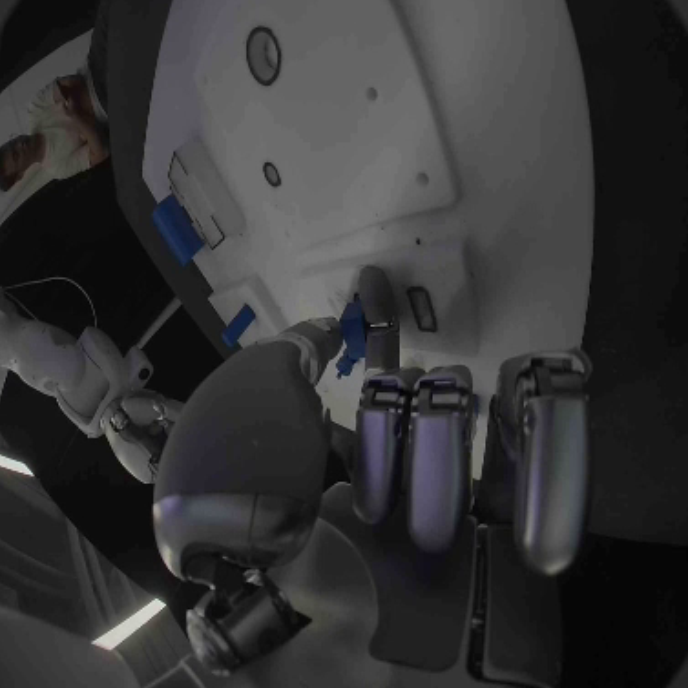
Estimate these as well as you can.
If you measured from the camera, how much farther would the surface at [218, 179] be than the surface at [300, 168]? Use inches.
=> 2.0 inches
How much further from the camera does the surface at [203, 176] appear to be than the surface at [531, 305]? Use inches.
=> 2.5 inches
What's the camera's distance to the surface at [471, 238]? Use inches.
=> 3.5 inches
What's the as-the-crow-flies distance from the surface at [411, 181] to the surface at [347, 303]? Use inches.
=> 2.7 inches
